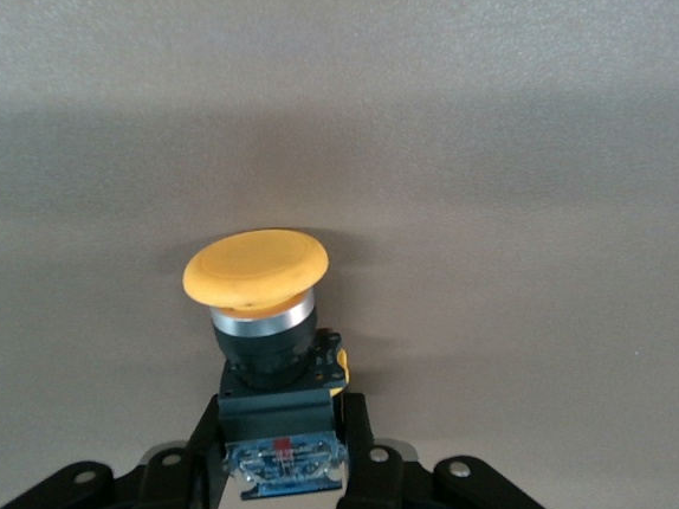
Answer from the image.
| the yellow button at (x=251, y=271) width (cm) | 3.7 |
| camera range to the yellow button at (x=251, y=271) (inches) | 4.6 |
